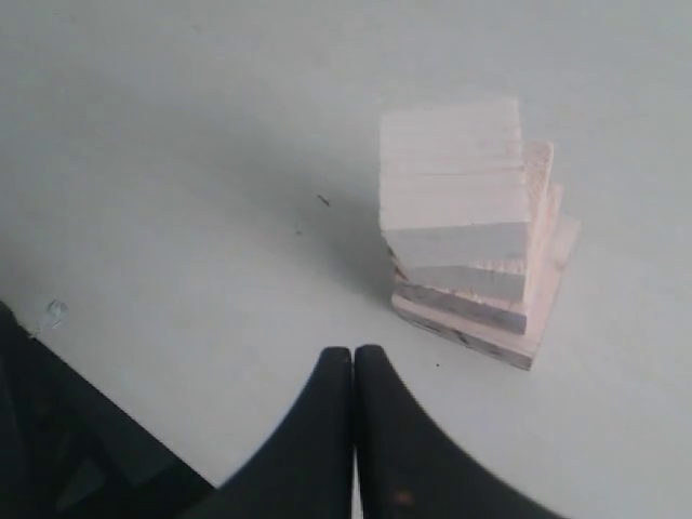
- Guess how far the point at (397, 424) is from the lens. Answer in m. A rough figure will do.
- 0.08 m, roughly.
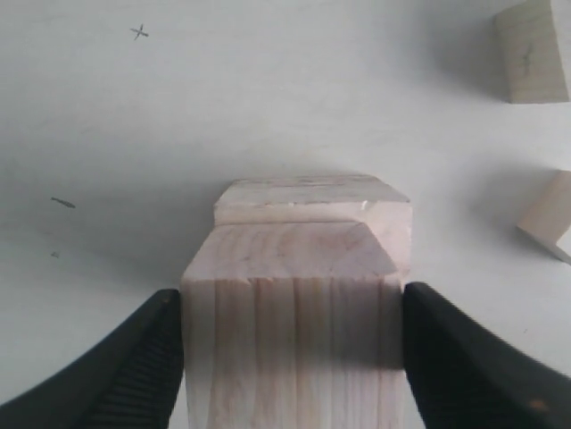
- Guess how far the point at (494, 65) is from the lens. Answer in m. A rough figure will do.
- 0.24 m, roughly.
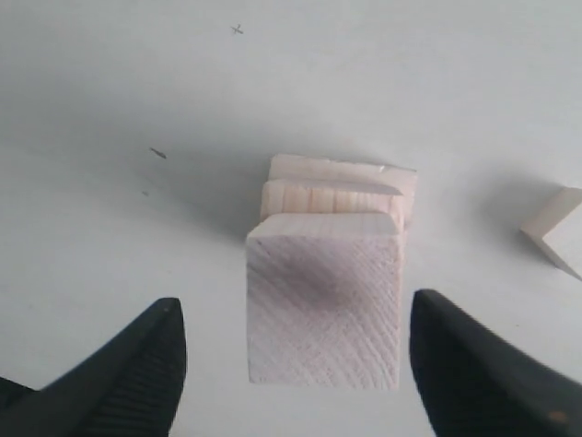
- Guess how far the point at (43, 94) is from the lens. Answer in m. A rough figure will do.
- 0.34 m, roughly.
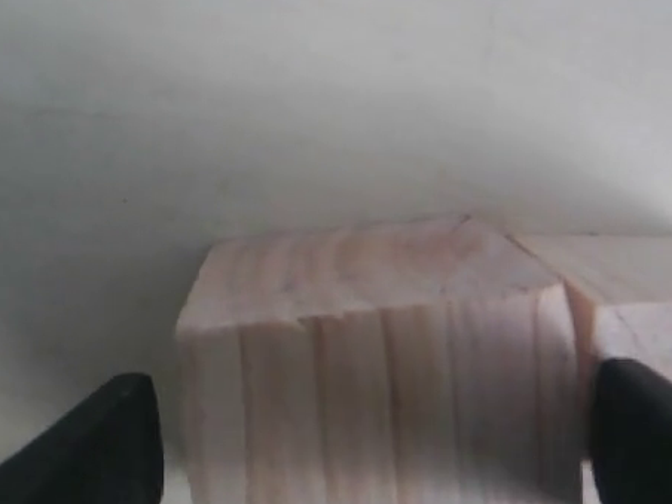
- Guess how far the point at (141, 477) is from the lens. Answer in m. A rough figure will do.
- 0.12 m, roughly.
